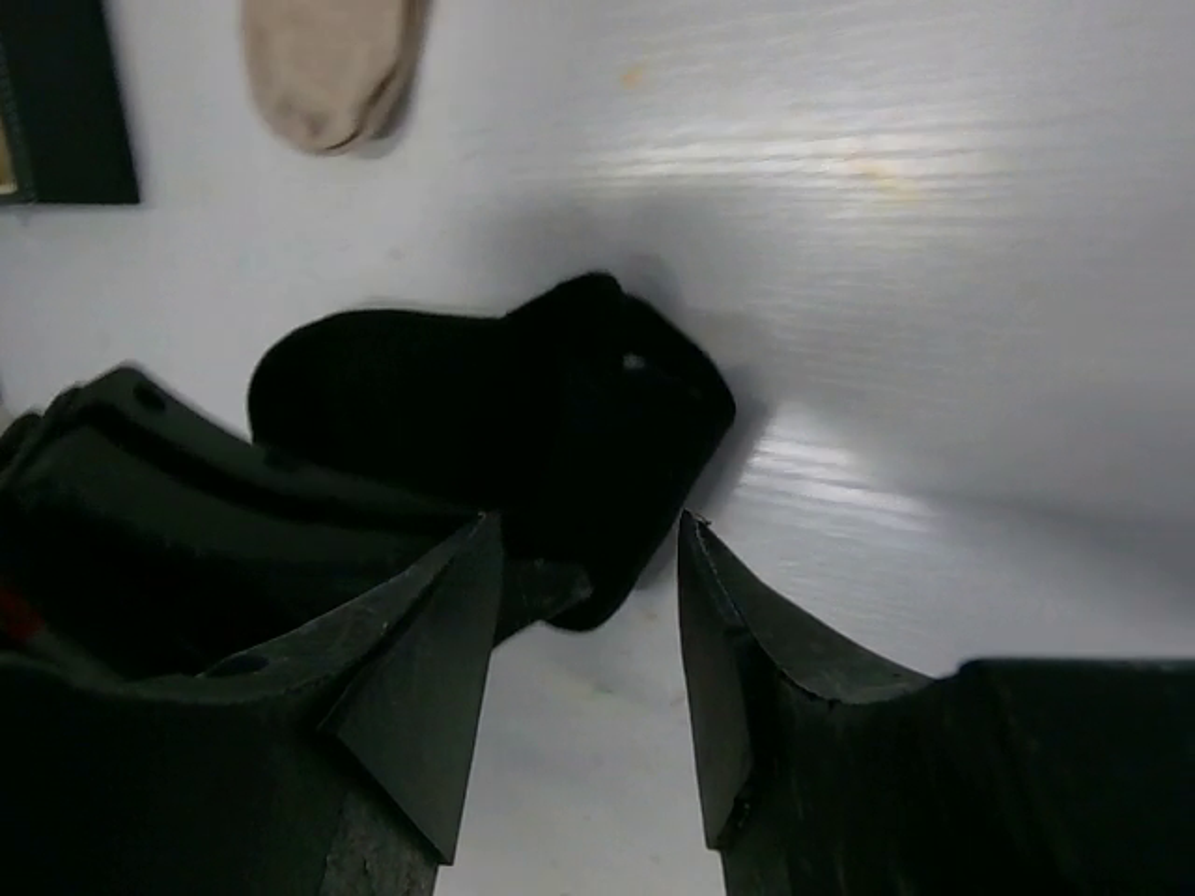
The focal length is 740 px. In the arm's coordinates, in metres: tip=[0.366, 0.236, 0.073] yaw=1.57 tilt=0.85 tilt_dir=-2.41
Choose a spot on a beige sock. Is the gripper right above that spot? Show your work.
Beige sock: at (329, 64)
Where the gripper would land: (713, 472)
Gap right in the image ≈ -0.143 m
Gap up in the image ≈ 0.112 m
Image right, in the arm's axes = (cos(yaw), sin(yaw)) = (cos(1.57), sin(1.57)) = (0.001, 1.000)
Image up, in the arm's axes = (-sin(yaw), cos(yaw)) = (-1.000, 0.001)
Move = gap right × image right + gap up × image up = -0.143 × (0.001, 1.000) + 0.112 × (-1.000, 0.001) = (-0.112, -0.143) m
New position = tip + move = (0.366, 0.236) + (-0.112, -0.143) = (0.254, 0.093) m
Distance to move = √((-0.112)² + (-0.143)²) = 0.182 m
Lined up (within 0.02 m)? 0.182 ≥ 0.02, so no
